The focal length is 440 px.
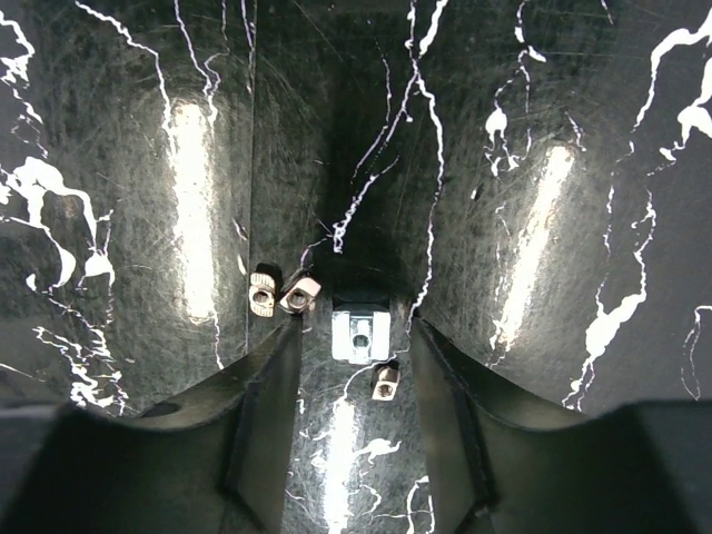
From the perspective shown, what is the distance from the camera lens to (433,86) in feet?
0.39

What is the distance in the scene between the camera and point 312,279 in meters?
0.14

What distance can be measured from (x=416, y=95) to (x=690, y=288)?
11.5cm

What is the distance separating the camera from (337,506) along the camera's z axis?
19.5cm

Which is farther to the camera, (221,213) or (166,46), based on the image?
(221,213)

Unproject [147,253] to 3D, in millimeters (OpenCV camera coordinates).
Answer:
(-68, -6, 139)

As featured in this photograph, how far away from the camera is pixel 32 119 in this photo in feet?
0.39

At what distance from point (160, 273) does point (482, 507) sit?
12.3 centimetres

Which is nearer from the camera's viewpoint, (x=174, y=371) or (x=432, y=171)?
(x=432, y=171)

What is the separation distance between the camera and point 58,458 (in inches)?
1.23

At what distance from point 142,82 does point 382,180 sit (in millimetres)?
71

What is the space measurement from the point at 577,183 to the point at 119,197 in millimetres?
138

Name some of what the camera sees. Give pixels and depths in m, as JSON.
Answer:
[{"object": "square silvery nut", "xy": [362, 335], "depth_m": 0.144}, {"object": "smaller nut", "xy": [386, 382], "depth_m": 0.156}]

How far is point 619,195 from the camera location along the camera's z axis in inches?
5.19

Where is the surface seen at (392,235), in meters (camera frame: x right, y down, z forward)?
(0.010, -0.011, 0.137)

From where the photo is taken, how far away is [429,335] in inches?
4.90

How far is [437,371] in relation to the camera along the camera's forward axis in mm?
96
